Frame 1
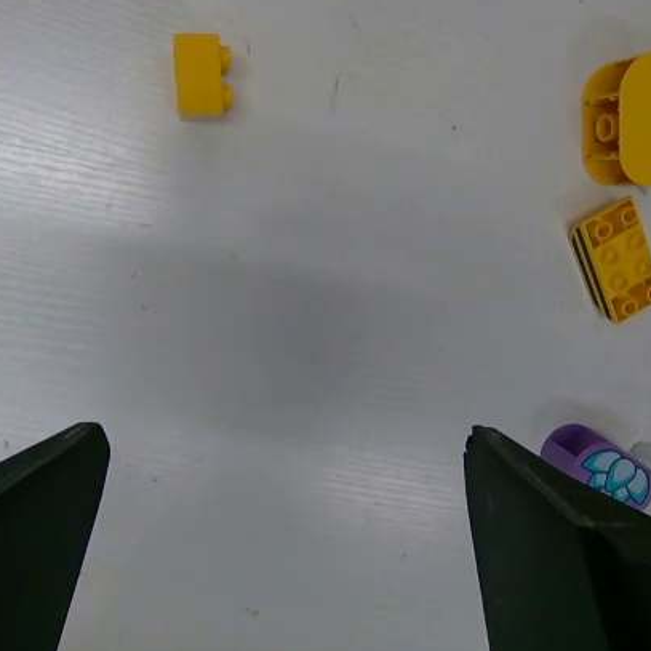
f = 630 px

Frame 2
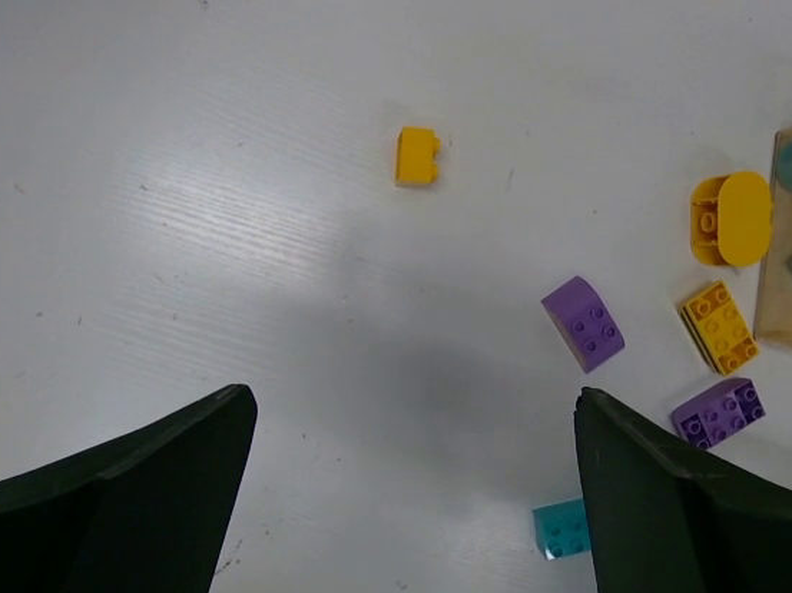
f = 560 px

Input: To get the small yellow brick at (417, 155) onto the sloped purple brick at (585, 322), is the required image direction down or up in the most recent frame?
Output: down
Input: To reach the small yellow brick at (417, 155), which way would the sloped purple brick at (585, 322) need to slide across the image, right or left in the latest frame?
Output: left
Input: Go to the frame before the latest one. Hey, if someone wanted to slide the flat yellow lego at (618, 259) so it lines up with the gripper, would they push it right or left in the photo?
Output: left
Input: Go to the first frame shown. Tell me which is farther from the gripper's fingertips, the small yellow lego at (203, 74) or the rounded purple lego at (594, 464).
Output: the rounded purple lego
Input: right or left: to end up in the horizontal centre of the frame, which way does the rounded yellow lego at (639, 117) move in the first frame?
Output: left
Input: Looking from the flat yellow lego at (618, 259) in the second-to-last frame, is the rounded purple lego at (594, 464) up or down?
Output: down
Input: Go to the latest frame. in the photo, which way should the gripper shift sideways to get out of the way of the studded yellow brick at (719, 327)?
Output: left
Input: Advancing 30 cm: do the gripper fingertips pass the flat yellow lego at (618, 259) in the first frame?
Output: yes
